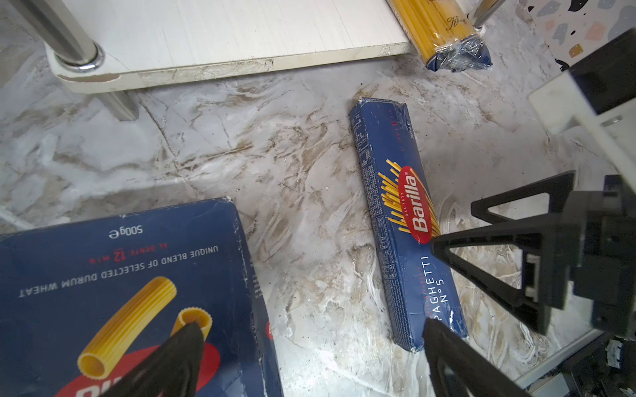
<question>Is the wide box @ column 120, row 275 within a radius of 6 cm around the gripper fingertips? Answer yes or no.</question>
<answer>No.</answer>
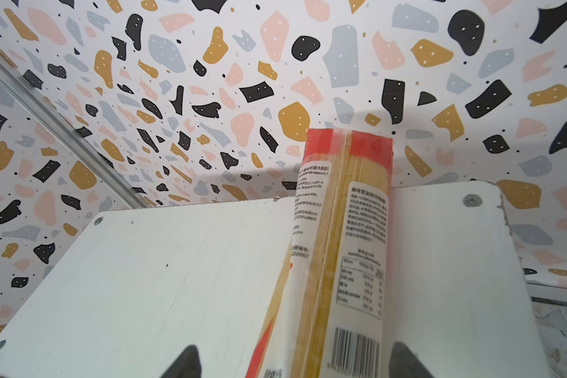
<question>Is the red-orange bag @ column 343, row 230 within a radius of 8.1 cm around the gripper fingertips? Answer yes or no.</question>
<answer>No.</answer>
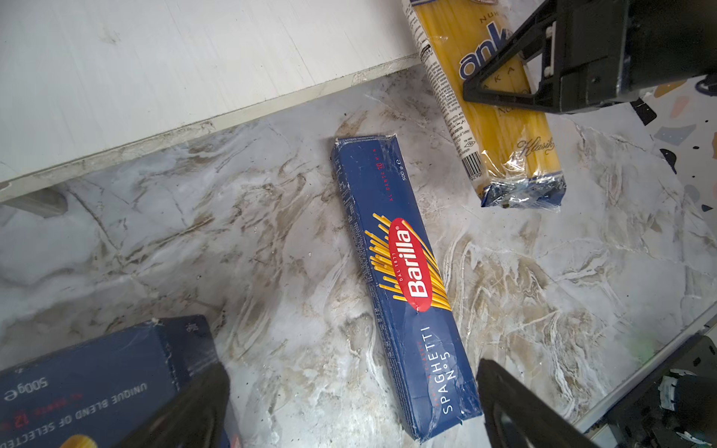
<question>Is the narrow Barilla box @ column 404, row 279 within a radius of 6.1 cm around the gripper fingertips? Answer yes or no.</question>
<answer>No.</answer>
